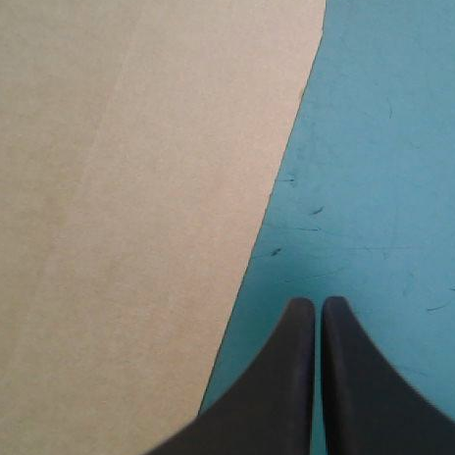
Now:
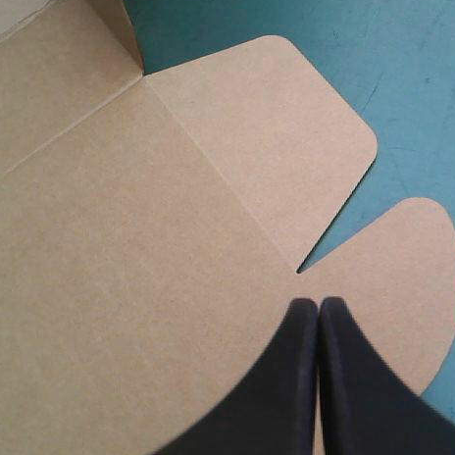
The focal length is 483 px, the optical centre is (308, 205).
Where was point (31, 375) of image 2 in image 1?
out of view
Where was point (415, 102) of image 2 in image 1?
out of view
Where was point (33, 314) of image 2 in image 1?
out of view
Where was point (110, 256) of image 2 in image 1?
out of view
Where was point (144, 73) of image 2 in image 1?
out of view
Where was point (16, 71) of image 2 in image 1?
out of view
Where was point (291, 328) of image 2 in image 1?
on the gripper
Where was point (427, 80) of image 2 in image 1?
out of view
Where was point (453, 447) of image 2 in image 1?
on the gripper
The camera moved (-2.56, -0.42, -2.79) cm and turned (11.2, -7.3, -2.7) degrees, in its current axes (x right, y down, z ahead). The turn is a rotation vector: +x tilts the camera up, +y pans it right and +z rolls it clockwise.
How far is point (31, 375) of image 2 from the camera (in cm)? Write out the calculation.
Match in image 1: out of view, so can't triangulate
Depth by eye ≈ 26.8 cm
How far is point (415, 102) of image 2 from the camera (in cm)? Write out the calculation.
Match in image 1: out of view, so can't triangulate
Depth by eye ≈ 33.4 cm
